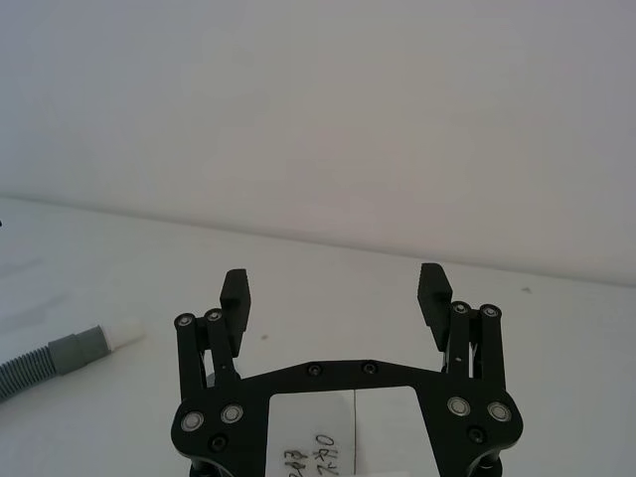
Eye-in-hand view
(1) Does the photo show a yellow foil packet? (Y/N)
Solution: N
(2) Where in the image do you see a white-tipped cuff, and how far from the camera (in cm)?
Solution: (74,350), 32.0 centimeters
